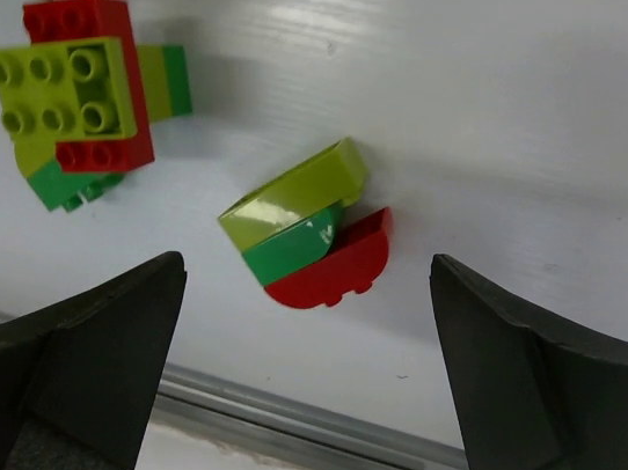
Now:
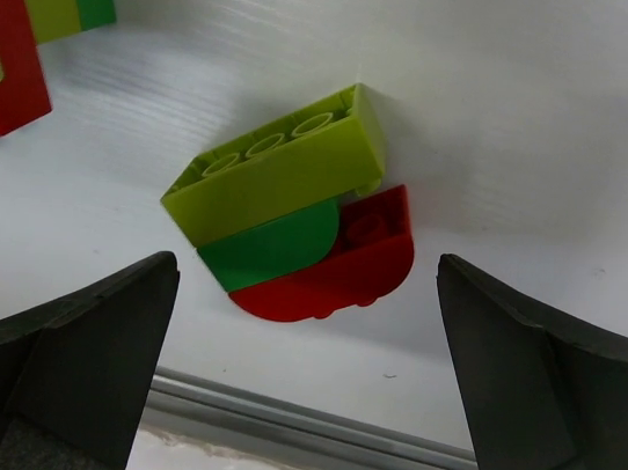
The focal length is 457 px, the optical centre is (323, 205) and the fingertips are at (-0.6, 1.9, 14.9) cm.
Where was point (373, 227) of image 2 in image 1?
[363, 233]
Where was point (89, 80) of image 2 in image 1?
[175, 151]
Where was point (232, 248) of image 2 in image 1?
[264, 250]
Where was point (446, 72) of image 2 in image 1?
[403, 125]
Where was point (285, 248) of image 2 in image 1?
[299, 247]
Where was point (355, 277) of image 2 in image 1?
[349, 267]
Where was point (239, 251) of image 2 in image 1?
[268, 252]
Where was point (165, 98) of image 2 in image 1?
[223, 160]
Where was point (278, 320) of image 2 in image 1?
[300, 307]
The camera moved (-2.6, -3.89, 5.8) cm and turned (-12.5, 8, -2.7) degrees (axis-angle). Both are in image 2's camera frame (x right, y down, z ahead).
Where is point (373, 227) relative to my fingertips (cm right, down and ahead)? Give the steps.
Same point in image 1: (363, 233)
Lens distortion: small
Corrected for the turn = (363, 233) rotated by (12.5, -8, 2.7) degrees = (300, 133)
Shift in y = 133 - 227 = -94 px
Pixels from centre = 133 - 205 = -72 px
Depth = (focal length · move down - pixels from centre · move ahead) / shift = (457 · (-3.89) - (-72) · 5.8) / (-94) = (-1777.73 - (-417.6)) / (-94) = -1360.13 / (-94) = 14.5 cm
Right of the camera = (x - centre x) · depth / focal length = (373 - 323) · 14.5 / 457 = 1.6 cm
Down from the camera = (y - centre y) · depth / focal length = (227 - 205) · 14.5 / 457 = 0.7 cm
From the fingertips = (right, down, depth) - fingertips = (1.6, 0.7, 14.5) - (-0.6, 1.9, 14.9) = (2.2, -1.2, -0.4) cm
Between the fingers? maybe
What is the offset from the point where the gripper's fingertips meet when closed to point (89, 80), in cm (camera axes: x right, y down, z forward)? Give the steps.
Same point in image 1: (175, 151)
Lens distortion: small
Corrected for the turn = (175, 151) rotated by (12.5, -8, 2.7) degrees = (95, 29)
Shift in y = 29 - 80 = -51 px
Pixels from centre = 29 - 205 = -176 px
Depth = (focal length · move down - pixels from centre · move ahead) / shift = (457 · (-3.89) - (-176) · 5.8) / (-51) = (-1777.73 - (-1020.8)) / (-51) = -756.93 / (-51) = 14.8 cm
Right of the camera = (x - centre x) · depth / focal length = (89 - 323) · 14.8 / 457 = -7.6 cm
Down from the camera = (y - centre y) · depth / focal length = (80 - 205) · 14.8 / 457 = -4.0 cm
From the fingertips = (right, down, depth) - fingertips = (-7.6, -4.0, 14.8) - (-0.6, 1.9, 14.9) = (-7.0, -5.9, -0.1) cm
Between the fingers? no
